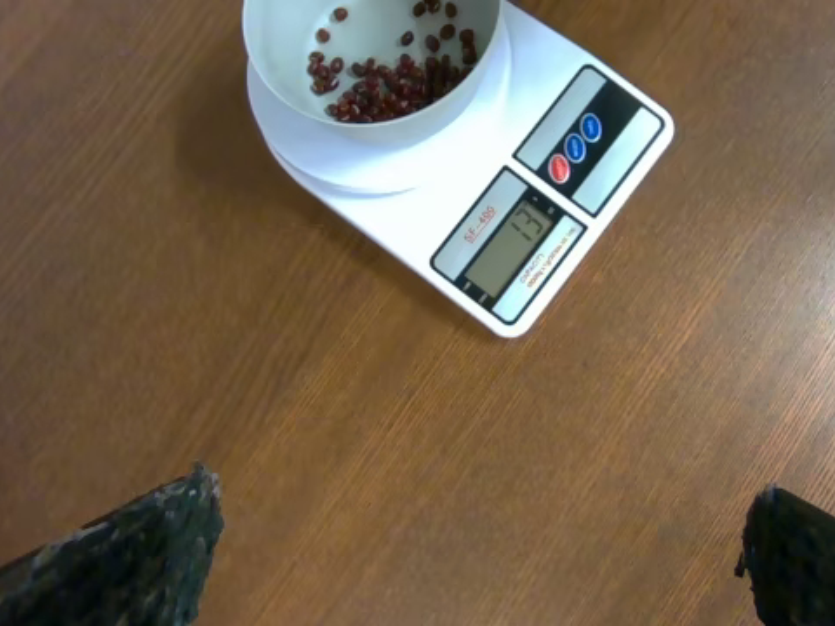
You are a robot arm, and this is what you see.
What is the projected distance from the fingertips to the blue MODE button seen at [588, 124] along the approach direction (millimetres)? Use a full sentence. The axial distance from the jaws to the blue MODE button seen at [588, 124] is 250 mm.
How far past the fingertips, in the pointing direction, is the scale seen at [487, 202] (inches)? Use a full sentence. Only counting the approach direction, the scale seen at [487, 202] is forward of the fingertip plane by 8.9 in.
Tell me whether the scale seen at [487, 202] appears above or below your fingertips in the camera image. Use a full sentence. In the camera image, the scale seen at [487, 202] is above the fingertips.
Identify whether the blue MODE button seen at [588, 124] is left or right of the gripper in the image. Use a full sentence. With respect to the fingers, the blue MODE button seen at [588, 124] is located on the right.
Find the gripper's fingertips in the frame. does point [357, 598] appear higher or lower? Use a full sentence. In the frame, point [357, 598] appears lower than the gripper's fingertips.
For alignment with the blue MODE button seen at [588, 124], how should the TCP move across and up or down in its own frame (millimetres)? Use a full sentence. The sideways and vertical offset from the gripper's axis to the blue MODE button seen at [588, 124] is 53 mm right and 30 mm up.
